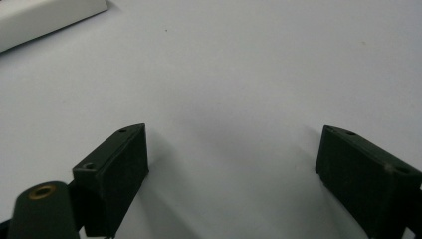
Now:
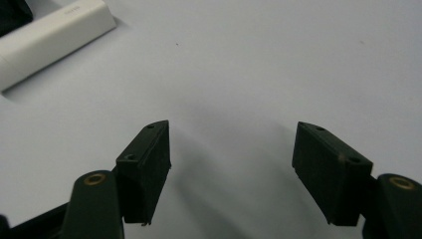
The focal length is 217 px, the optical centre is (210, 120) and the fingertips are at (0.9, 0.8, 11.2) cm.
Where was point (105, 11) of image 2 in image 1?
out of view
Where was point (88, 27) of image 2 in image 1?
[75, 5]
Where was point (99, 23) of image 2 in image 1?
[89, 3]
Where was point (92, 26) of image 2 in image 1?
[80, 5]
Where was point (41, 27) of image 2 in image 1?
out of view
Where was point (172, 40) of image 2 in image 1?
[163, 26]
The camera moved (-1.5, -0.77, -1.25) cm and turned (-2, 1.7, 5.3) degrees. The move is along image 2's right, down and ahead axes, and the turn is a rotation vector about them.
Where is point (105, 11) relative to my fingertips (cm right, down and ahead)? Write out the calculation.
Match in image 1: out of view, so can't triangulate
Depth ≈ 14.8 cm
Right of the camera ≈ -7.3 cm
Down from the camera ≈ -7.5 cm
Offset = (right, down, depth) - fingertips = (-7.3, -7.5, 14.8) - (0.9, 0.8, 11.2) = (-8.2, -8.3, 3.6) cm
Would closing now pinch that exact spot? no
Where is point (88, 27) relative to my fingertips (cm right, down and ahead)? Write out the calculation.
Match in image 1: (75, 5)
Lens distortion: small
Without the rotation = (75, 5) rotated by (2, -1.7, -5.3) degrees = (52, 7)
Parallax in x = 52 - 88 = -36 px
Pixels from centre = 52 - 210 = -158 px
Depth = (focal length × move right - pixels from centre × move ahead) / parallax = (217 × (-1.5) - (-158) × (-1.25)) / (-36) = (-325.5 - 197.5) / (-36) = -523 / (-36) = 14.5 cm
Right of the camera = (x - centre x) × depth / focal length = (88 - 210) × 14.5 / 217 = -8.2 cm
Down from the camera = (y - centre y) × depth / focal length = (27 - 120) × 14.5 / 217 = -6.2 cm
Offset = (right, down, depth) - fingertips = (-8.2, -6.2, 14.5) - (0.9, 0.8, 11.2) = (-9.1, -7.0, 3.3) cm
Would closing now pinch that exact spot? no
